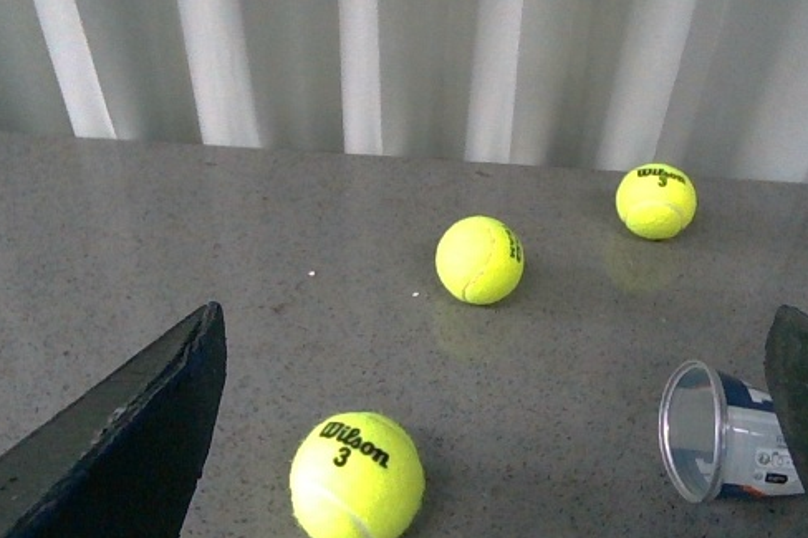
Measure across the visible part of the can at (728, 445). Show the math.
Physical size: about 6.3 cm
Edge pixels: (723, 372), (733, 497)
Apparent size = sqrt((733 - 723)^2 + (497 - 372)^2) = 125 px
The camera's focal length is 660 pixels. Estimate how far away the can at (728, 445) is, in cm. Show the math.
Depth = focal length * physical size / apparent size = 660 * 6.3 / 125 = 33.3 cm
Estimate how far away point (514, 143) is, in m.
0.694
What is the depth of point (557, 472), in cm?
38.9
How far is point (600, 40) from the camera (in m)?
0.647
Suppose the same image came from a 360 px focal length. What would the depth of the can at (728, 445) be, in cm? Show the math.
Depth = focal length * physical size / apparent size = 360 * 6.3 / 125 = 18.1 cm
